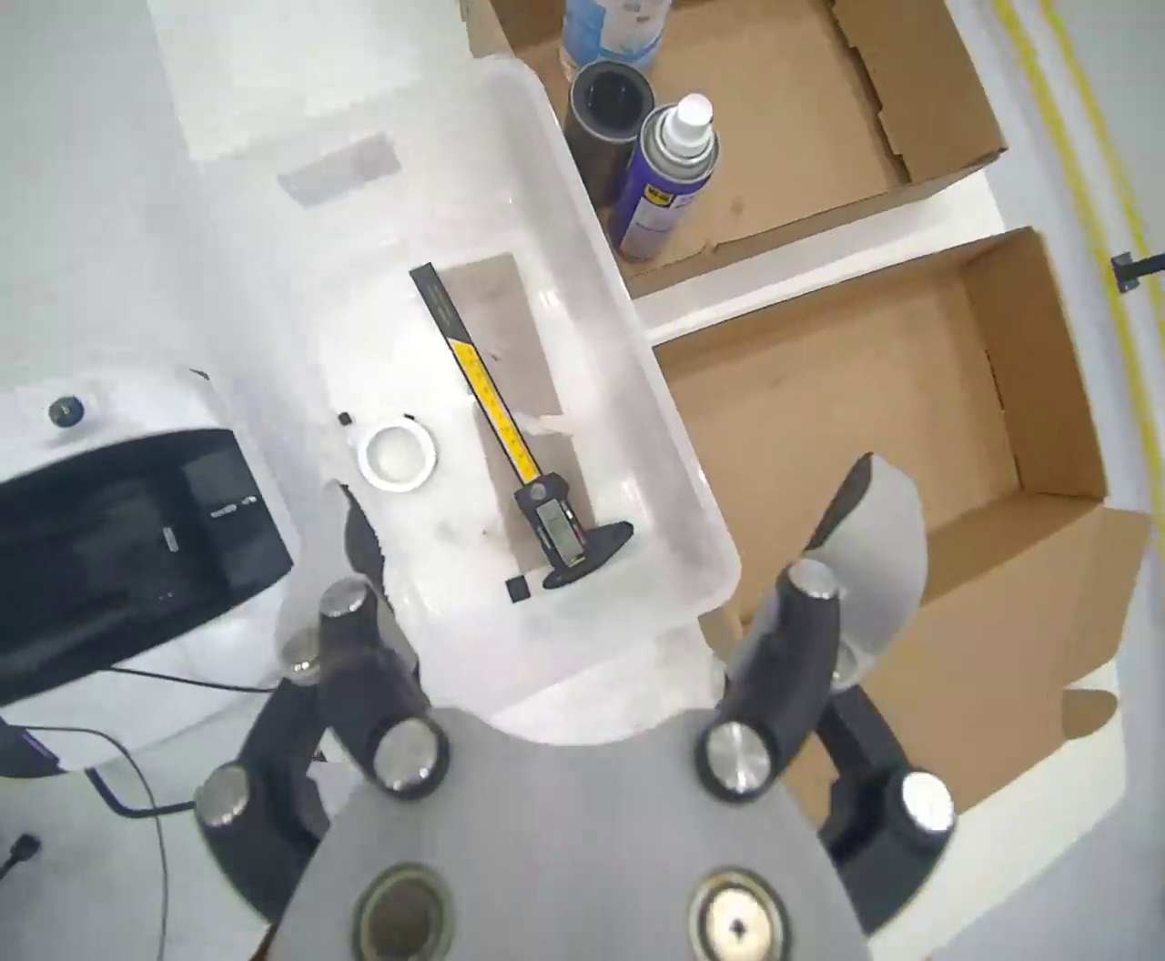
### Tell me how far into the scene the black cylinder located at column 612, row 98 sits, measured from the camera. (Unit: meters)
0.244 meters

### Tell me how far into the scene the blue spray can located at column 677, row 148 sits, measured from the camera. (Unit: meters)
0.209 meters

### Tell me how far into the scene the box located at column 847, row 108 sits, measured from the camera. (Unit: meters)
0.328 meters

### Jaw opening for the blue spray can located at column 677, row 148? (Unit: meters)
0.040 meters

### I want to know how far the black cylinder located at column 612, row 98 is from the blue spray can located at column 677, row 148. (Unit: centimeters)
7.2 centimeters

